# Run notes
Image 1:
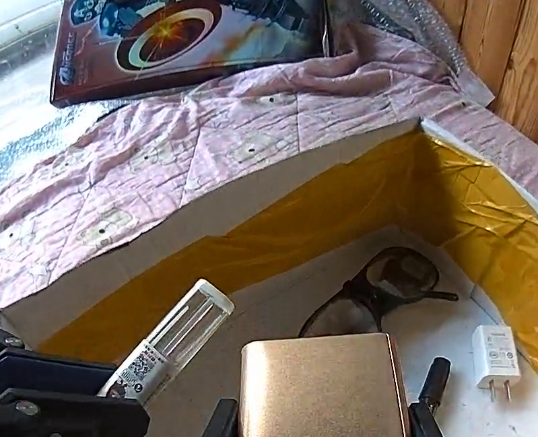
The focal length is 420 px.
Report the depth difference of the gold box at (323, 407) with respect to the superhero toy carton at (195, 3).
Around -471mm.
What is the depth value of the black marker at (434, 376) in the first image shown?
Around 249mm.
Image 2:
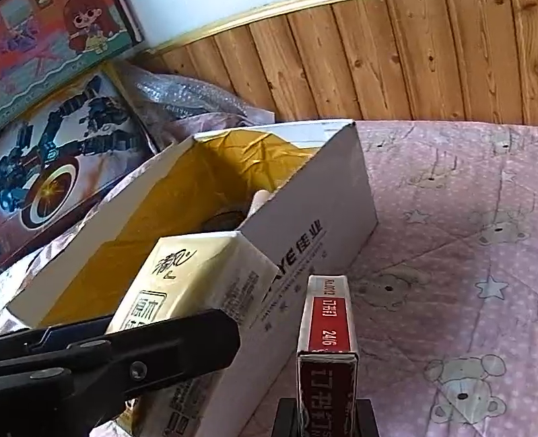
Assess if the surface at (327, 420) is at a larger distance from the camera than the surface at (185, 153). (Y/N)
N.
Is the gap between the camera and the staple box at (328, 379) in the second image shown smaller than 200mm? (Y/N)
Y.
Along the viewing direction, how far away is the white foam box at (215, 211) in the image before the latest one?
Around 244mm.
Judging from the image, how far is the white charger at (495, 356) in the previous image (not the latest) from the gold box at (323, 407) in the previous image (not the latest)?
Around 210mm.
